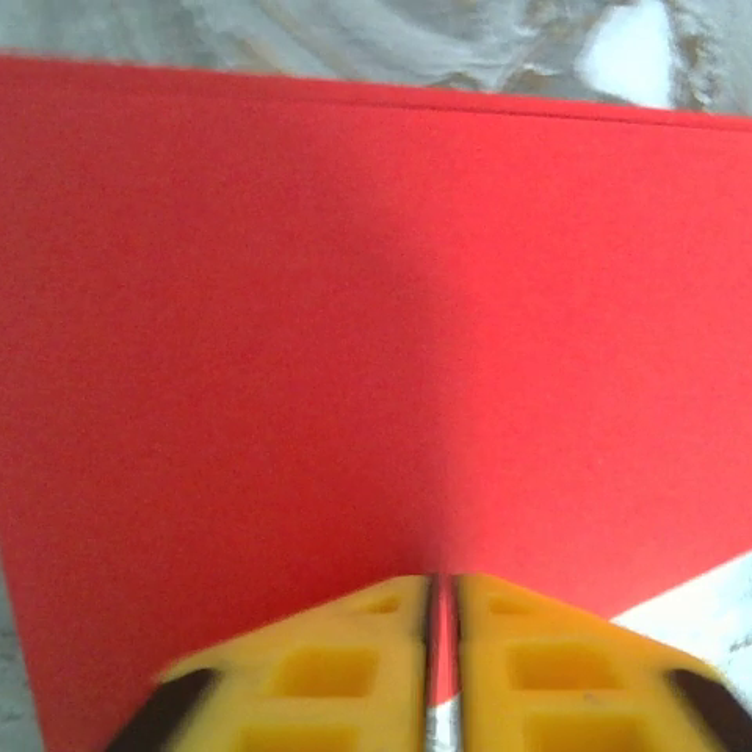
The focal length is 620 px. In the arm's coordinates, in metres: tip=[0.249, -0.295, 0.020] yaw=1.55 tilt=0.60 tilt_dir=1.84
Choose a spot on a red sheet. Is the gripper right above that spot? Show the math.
Red sheet: pixel (303, 340)
Going straight down, the gripper lands at: (422, 589)
Offset right in the image ≈ -0.017 m
Offset up in the image ≈ 0.043 m
Image right, in the arm's axes = (cos(yaw), sin(yaw)) = (cos(1.55), sin(1.55)) = (0.021, 1.000)
Image up, in the arm's axes = (-sin(yaw), cos(yaw)) = (-1.000, 0.021)
Move = offset right × image right + offset up × image up = -0.017 × (0.021, 1.000) + 0.043 × (-1.000, 0.021) = (-0.043, -0.016) m
New position = tip + move = (0.249, -0.295) + (-0.043, -0.016) = (0.206, -0.311) m
Distance to move = √((-0.043)² + (-0.016)²) = 0.046 m
Lined up (within 0.02 m)? 0.046 ≥ 0.02, so no
